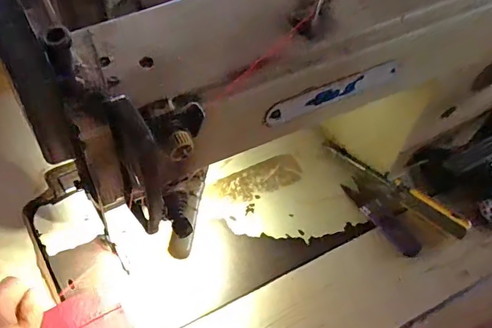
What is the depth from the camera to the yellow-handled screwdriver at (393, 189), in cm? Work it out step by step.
Edges: (323, 143), (467, 232)
Actual size parallel to the image plane ≈ 17.5 cm
Size in pixels = √((467 - 323)² + (232 - 143)²) = 169 px
Focal length ≈ 450 px
Depth = focal length × actual size / size in pixels = 450 × 17.5 / 169 = 46.6 cm
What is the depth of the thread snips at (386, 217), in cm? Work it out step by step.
Edges: (353, 179), (421, 250)
Actual size parallel to the image plane ≈ 9.9 cm
Size in pixels = √((421 - 353)² + (250 - 179)²) = 98 px
Depth = focal length × actual size / size in pixels = 450 × 9.9 / 98 = 45.5 cm
